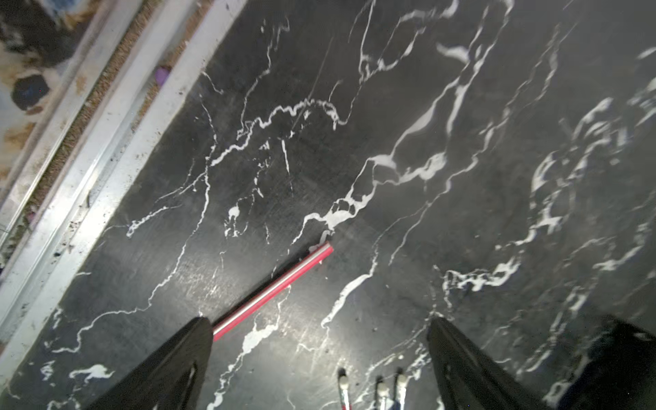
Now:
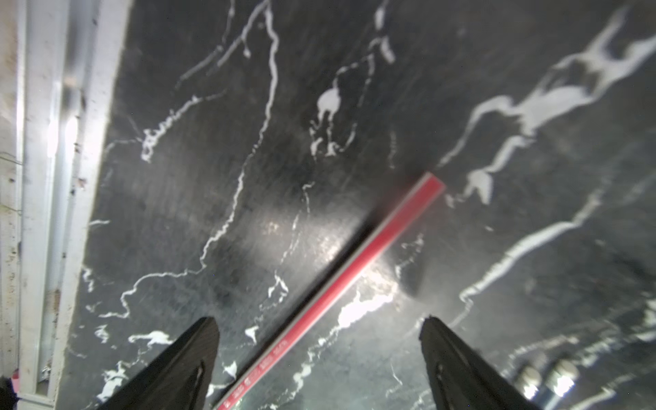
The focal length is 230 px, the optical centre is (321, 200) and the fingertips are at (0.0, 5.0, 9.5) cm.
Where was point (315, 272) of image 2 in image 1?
[226, 307]
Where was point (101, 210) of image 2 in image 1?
[88, 265]
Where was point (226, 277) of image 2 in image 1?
[164, 313]
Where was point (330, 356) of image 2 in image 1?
[238, 382]
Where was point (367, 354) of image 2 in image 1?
[265, 379]
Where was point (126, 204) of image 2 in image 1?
[107, 262]
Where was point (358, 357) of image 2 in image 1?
[259, 382]
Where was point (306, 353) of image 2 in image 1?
[219, 381]
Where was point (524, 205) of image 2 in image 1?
[341, 264]
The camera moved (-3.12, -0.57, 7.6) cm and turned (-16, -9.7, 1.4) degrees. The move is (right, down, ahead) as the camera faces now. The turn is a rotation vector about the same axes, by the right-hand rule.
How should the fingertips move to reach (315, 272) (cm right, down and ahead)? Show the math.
Same point in image 1: (226, 307)
Lens distortion: small
Without the rotation = (226, 307) rotated by (16, 9.7, -1.4) degrees = (276, 234)
Parallax in x = 276 − 315 = -39 px
Pixels from centre = 276 − 321 = -45 px
Depth = (focal length × move right − pixels from centre × move ahead) ÷ parallax = (230 × (-3.12) − (-45) × 7.6) ÷ (-39) = (-717.6 − (-342)) ÷ (-39) = -375.6 ÷ (-39) = 9.6 cm
Right of the camera ≈ -0.2 cm
Down from the camera ≈ 2.8 cm
Offset = (right, down, depth) − fingertips = (-0.2, 2.8, 9.6) − (0.0, 5.0, 9.5) = (-0.2, -2.2, 0.1) cm
Would the fingertips close on that exact spot? no
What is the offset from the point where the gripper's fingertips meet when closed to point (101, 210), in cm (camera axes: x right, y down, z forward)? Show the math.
Same point in image 1: (88, 265)
Lens distortion: small
Without the rotation = (88, 265) rotated by (16, 9.7, -1.4) degrees = (163, 199)
Parallax in x = 163 − 101 = 62 px
Pixels from centre = 163 − 321 = -158 px
Depth = (focal length × move right − pixels from centre × move ahead) ÷ parallax = (230 × (-3.12) − (-158) × 7.6) ÷ 62 = (-717.6 − (-1200.8)) ÷ 62 = 483.2 ÷ 62 = 7.8 cm
Right of the camera = (x − centre x) × depth ÷ focal length = (101 − 321) × 7.8 ÷ 230 = -7.5 cm
Down from the camera = (y − centre y) × depth ÷ focal length = (210 − 200) × 7.8 ÷ 230 = 0.3 cm
Offset = (right, down, depth) − fingertips = (-7.5, 0.3, 7.8) − (0.0, 5.0, 9.5) = (-7.5, -4.7, -1.7) cm
Would the fingertips close on that exact spot? no
